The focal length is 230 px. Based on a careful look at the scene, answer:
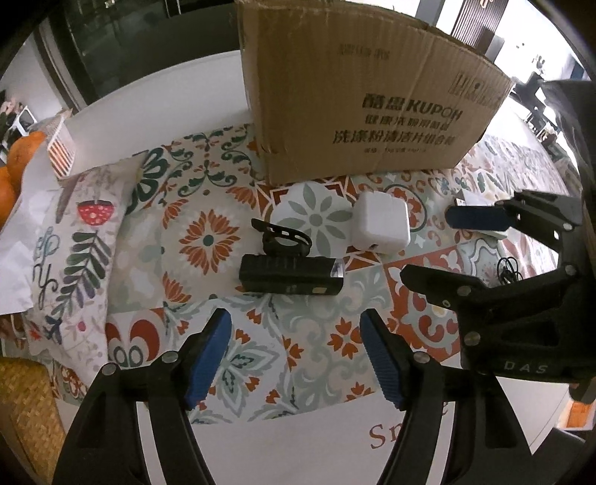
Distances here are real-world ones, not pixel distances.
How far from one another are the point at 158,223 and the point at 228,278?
0.090m

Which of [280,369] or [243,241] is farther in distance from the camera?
[243,241]

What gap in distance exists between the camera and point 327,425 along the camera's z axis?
0.452 ft

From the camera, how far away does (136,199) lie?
0.194 meters

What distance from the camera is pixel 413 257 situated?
0.185 metres

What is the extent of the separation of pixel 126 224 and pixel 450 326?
0.325 metres

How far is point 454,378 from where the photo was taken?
0.192 ft

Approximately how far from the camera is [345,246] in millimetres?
186

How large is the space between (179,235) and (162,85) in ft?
1.093

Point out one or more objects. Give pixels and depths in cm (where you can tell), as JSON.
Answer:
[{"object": "white power adapter", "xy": [382, 224], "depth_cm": 16.3}, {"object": "black bike light", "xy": [291, 274], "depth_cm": 14.8}, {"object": "floral cushion", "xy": [75, 254]}, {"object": "brown cardboard box", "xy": [368, 103], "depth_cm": 12.4}, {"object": "strap mount", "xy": [281, 239], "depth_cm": 17.6}, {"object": "thin black cable", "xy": [509, 269]}]

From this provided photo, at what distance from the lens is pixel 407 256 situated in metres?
0.186

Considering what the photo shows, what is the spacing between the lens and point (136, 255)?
17.4 centimetres

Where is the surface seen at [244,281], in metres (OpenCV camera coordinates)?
(-0.034, 0.018, 0.149)

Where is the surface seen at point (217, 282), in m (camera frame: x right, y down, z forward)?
(-0.061, 0.022, 0.171)

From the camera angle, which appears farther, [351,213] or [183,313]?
[351,213]

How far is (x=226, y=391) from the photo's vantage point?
0.471 ft

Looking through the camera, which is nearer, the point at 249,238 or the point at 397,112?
the point at 397,112

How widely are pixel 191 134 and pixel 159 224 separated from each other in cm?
12.2
